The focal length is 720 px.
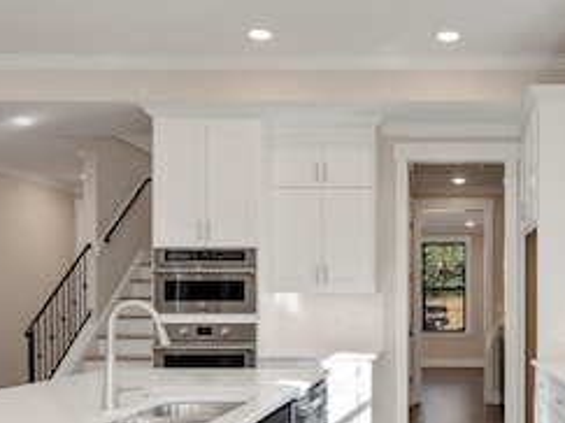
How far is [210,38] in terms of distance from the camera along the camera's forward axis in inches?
201

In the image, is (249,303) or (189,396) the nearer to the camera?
(189,396)

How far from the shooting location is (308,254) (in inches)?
225

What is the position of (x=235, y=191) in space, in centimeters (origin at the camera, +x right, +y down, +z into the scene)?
(-30, -12, 560)

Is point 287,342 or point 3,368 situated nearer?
point 287,342

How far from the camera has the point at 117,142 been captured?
8.41 meters

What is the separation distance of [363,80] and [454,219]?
786 centimetres

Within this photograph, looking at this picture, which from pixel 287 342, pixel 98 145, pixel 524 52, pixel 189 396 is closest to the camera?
pixel 189 396

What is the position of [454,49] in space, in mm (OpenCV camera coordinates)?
(1176, -1082, 4967)

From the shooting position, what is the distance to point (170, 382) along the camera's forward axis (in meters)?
3.43

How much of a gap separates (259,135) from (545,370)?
2.84 m

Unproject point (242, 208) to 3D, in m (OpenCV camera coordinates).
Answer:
(-0.25, 0.00, 5.57)

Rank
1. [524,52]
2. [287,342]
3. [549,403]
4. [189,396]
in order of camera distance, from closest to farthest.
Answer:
[189,396], [549,403], [524,52], [287,342]

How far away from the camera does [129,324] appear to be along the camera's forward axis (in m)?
7.74

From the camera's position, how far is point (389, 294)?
5.99m

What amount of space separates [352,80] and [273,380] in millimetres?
2603

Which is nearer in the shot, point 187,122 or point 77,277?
point 187,122

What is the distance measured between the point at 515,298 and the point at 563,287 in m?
1.28

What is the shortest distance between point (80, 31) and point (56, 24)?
0.14m

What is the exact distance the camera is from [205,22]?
4837 millimetres

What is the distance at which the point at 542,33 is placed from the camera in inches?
180

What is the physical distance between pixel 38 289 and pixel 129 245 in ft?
6.17

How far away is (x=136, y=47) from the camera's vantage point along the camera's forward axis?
541 centimetres
